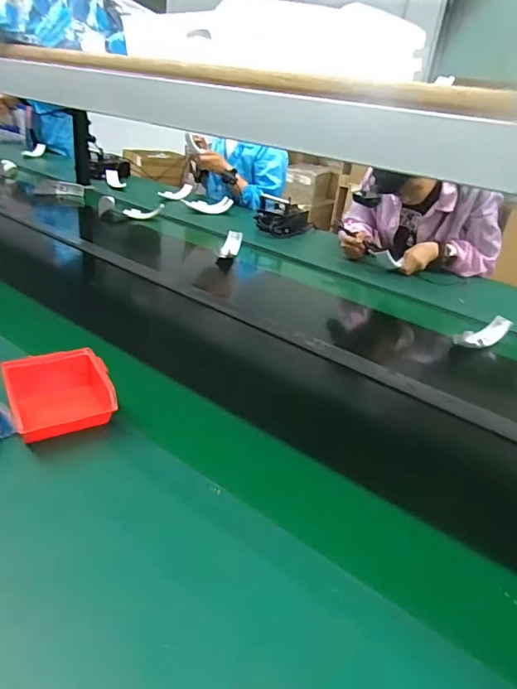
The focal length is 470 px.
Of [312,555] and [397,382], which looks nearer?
[312,555]

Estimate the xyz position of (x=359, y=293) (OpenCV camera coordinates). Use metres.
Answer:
(0.331, -0.166, 1.547)

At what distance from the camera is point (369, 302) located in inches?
60.99

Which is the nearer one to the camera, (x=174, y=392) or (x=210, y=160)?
(x=174, y=392)

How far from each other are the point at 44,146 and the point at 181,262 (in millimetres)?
1038

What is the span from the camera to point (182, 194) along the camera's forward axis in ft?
6.78

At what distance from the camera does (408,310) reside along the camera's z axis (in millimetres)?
1498

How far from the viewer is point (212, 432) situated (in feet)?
2.33

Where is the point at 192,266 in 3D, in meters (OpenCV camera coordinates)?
(-0.319, -0.379, 2.294)

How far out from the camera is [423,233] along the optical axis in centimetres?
151.6

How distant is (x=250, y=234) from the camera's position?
1.64 meters

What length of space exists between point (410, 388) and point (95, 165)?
73.18 inches

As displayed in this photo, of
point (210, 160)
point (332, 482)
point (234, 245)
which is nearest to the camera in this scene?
point (332, 482)

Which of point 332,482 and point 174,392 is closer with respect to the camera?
point 332,482

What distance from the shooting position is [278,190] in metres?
2.04

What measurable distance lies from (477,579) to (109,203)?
5.266ft

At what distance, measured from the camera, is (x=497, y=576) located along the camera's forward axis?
1.716 ft

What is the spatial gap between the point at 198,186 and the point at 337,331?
3.229ft

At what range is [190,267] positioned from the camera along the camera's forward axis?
2.30 meters

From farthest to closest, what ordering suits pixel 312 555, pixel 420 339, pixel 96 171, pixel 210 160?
pixel 96 171 → pixel 210 160 → pixel 420 339 → pixel 312 555

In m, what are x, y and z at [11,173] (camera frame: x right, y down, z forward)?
(-1.147, -0.794, 2.199)

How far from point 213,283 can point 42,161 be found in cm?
115.8

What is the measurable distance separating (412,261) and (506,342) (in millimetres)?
372
